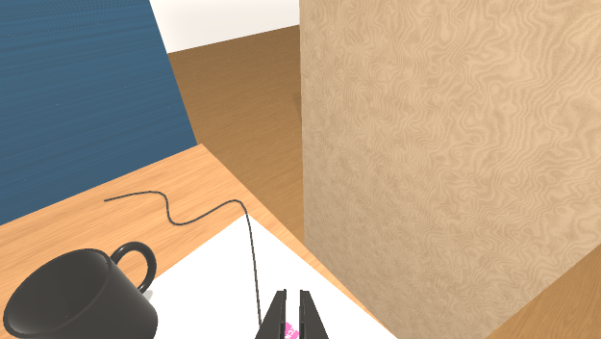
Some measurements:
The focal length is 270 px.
Q1. How do pixel (193, 219) and the mug near (74, 291) compare, which is closer to the camera?
[1] pixel (193, 219)
[2] the mug near (74, 291)
A1. 2

Q2. Pixel (276, 186) is it farther from camera than pixel (223, 329)?
[1] No
[2] Yes
A2. 2

Q3. What distance is pixel (267, 188) from the camera at?
[1] 2.746 meters
[2] 1.778 meters
A3. 2

Q4. How far back from the lens is pixel (526, 169)?
[1] 0.393 meters
[2] 0.607 meters
A4. 1

Q5. What distance is pixel (60, 225) from the camera at?
[1] 0.425 meters
[2] 4.100 meters
[3] 0.905 meters
[4] 1.926 meters
A5. 1

Q6. How far away does pixel (558, 82) sit from the point where this was shot?
[1] 0.325 meters
[2] 0.121 meters
[3] 0.074 meters
[4] 0.199 meters
A6. 1

Q7. Between the mug near (74, 291) and pixel (60, 225), what's the distance?
[1] 0.106 meters
[2] 0.026 meters
[3] 0.053 meters
[4] 0.214 meters
A7. 4

